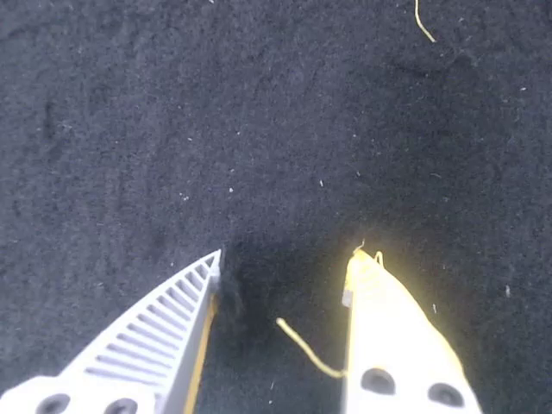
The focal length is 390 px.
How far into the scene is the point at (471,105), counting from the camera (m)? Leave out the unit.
0.148
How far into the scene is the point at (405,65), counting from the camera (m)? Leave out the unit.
0.146
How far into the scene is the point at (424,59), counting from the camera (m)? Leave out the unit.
0.147
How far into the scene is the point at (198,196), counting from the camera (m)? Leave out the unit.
0.137
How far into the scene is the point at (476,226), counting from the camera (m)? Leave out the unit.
0.145
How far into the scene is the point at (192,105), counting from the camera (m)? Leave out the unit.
0.139
